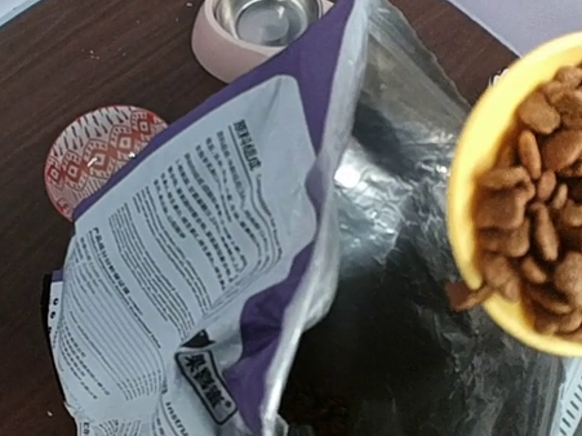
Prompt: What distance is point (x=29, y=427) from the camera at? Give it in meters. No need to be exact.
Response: 0.29 m

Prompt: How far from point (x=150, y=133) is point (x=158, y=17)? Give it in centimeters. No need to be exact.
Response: 20 cm

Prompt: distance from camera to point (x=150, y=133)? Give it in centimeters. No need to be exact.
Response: 37 cm

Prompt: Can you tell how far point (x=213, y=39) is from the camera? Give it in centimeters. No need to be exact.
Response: 42 cm

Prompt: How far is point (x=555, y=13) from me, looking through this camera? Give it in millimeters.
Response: 537 mm

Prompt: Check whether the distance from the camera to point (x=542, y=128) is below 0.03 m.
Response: no

